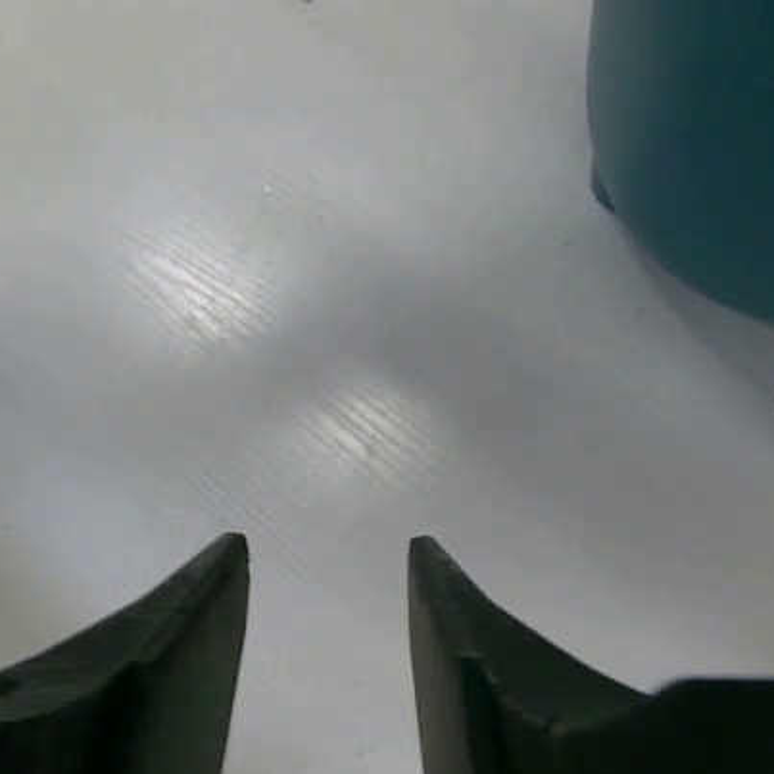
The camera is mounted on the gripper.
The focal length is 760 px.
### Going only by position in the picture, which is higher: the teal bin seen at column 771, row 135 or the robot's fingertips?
the teal bin seen at column 771, row 135

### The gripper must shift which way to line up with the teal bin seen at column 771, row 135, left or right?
right

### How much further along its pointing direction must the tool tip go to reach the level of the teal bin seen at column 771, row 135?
0.115 m

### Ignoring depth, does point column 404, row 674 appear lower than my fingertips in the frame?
yes

